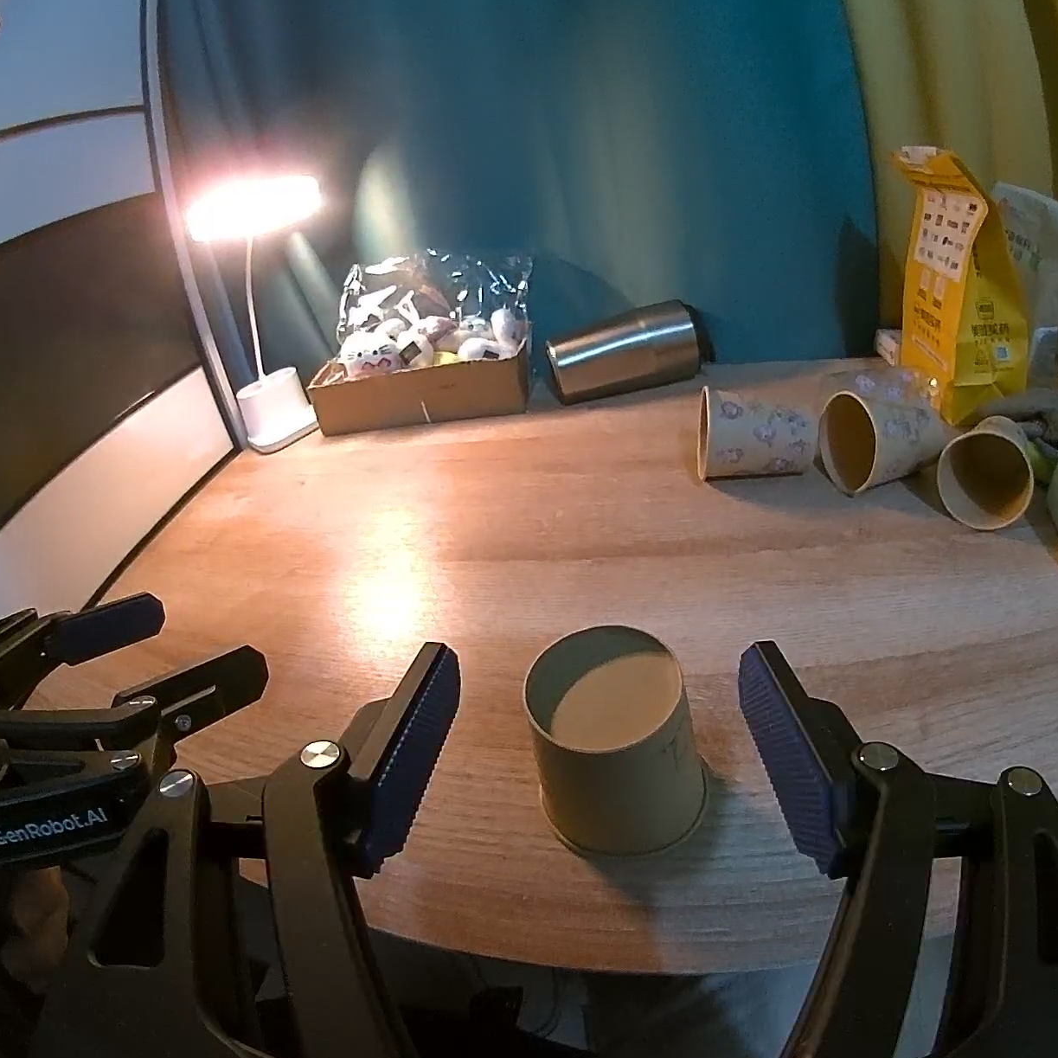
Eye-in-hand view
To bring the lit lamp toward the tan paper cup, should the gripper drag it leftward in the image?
No.
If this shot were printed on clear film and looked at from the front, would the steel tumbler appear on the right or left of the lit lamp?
Right.
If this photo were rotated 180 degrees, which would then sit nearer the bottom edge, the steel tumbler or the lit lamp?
The lit lamp.
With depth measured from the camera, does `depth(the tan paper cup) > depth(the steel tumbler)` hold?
No.
